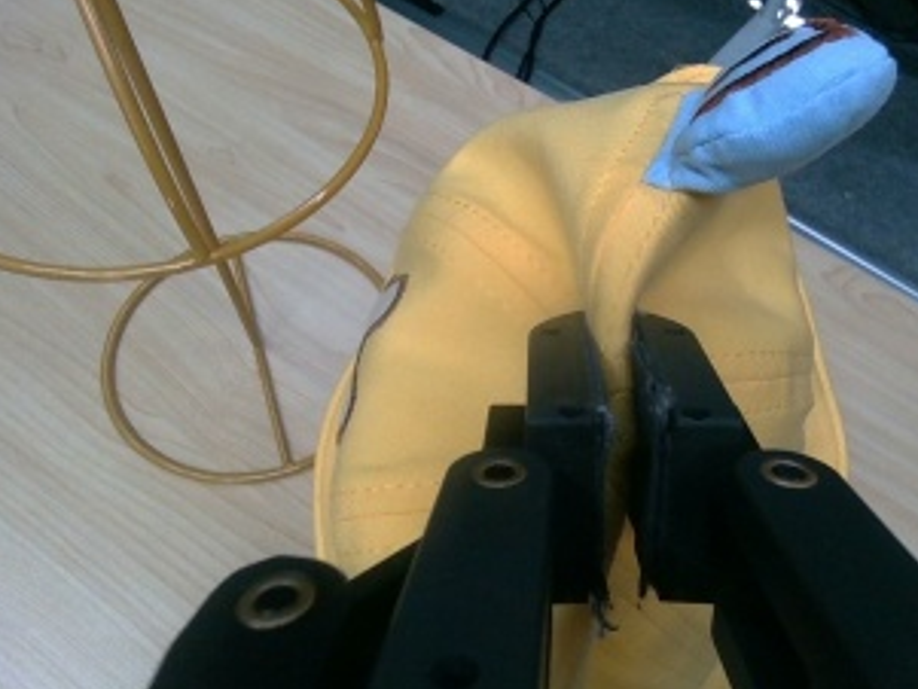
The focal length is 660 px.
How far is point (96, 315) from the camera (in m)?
0.370
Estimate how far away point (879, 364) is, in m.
0.420
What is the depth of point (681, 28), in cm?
156.0
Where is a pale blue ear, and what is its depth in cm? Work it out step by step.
Position in the image: (803, 89)
Edge pixels: (659, 187), (875, 44)
Apparent span = √((875 − 659)² + (187 − 44)²) = 259 px
Real span ≈ 3.7 cm
Depth = focal length × real span ÷ apparent span = 660 × 3.7 ÷ 259 = 9.4 cm
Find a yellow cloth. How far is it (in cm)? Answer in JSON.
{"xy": [541, 239], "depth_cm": 13.7}
